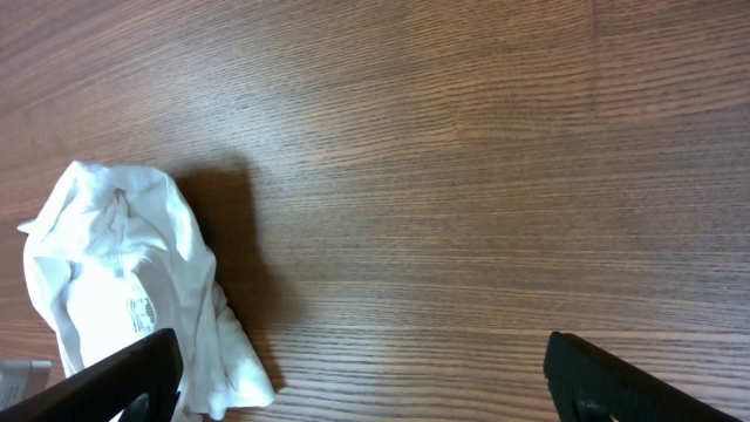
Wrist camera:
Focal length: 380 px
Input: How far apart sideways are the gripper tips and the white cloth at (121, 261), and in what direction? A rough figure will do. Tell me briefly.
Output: 17 cm to the left or so.
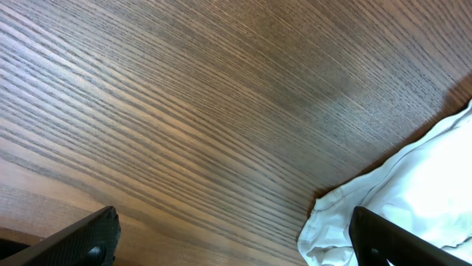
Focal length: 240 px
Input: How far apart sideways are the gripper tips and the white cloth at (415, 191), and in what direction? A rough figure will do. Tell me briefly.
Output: 17 cm to the right or so.
